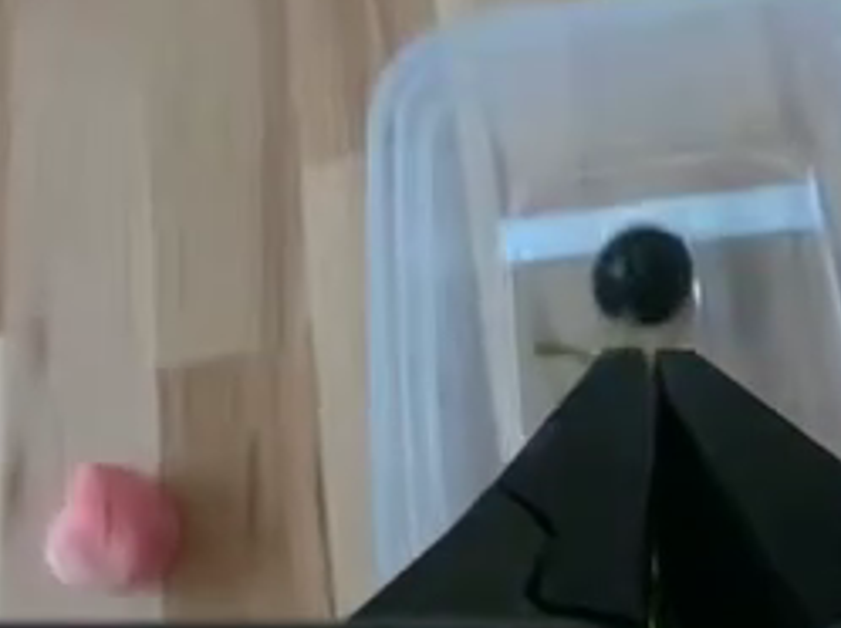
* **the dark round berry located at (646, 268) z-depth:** 26.2 centimeters
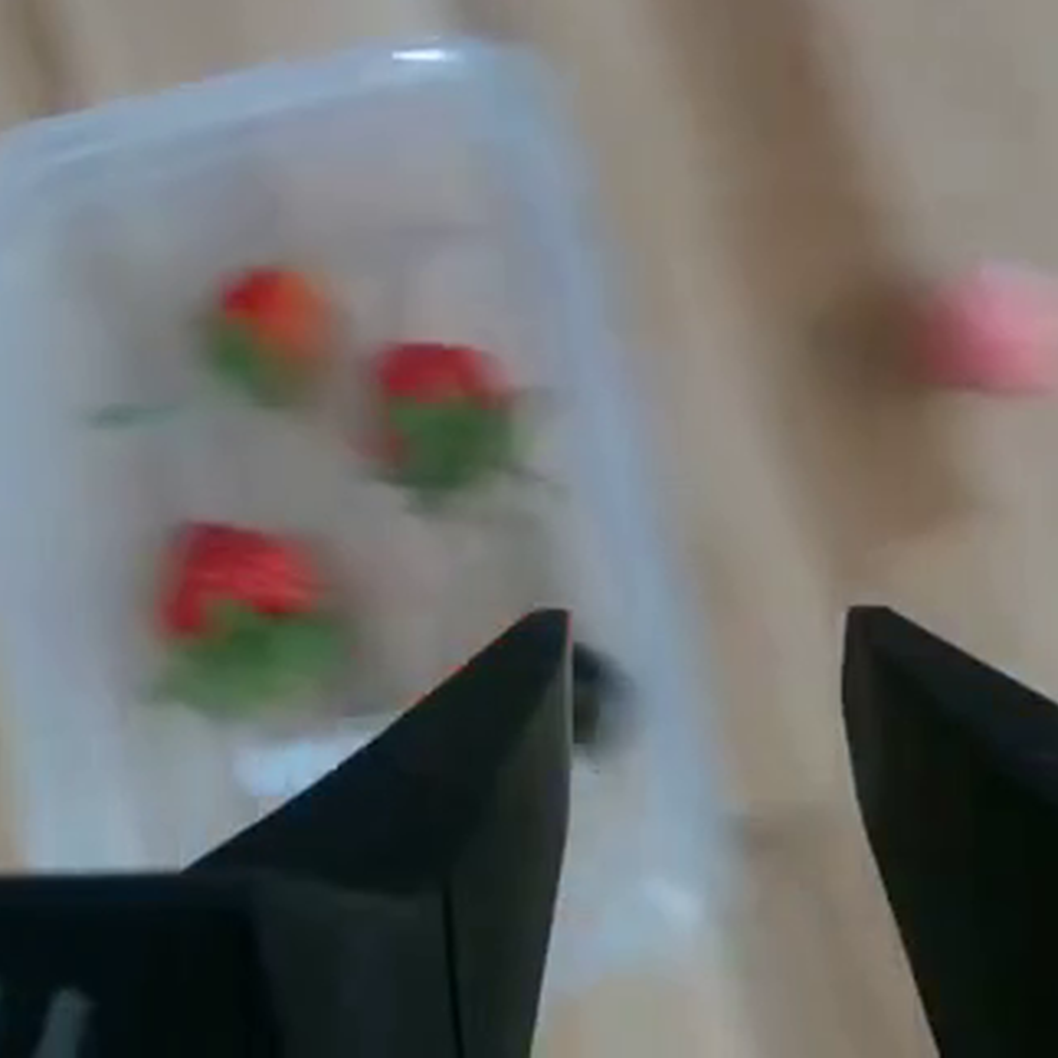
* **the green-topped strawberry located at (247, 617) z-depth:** 22.2 centimeters
